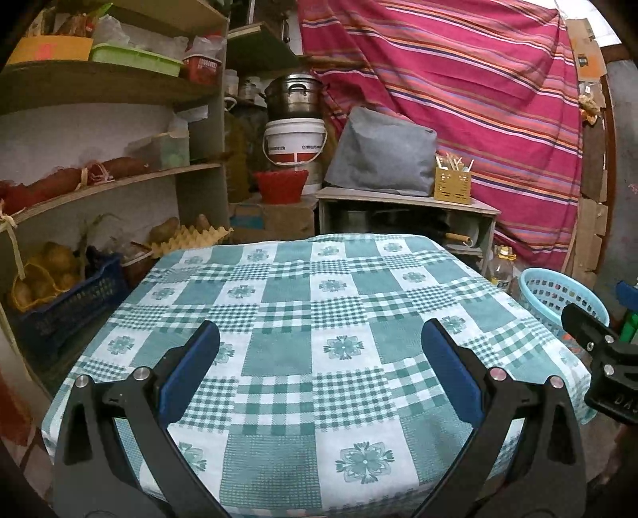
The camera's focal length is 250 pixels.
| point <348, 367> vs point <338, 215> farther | point <338, 215> |
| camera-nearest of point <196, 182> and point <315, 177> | point <196, 182> |
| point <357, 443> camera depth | 165mm |
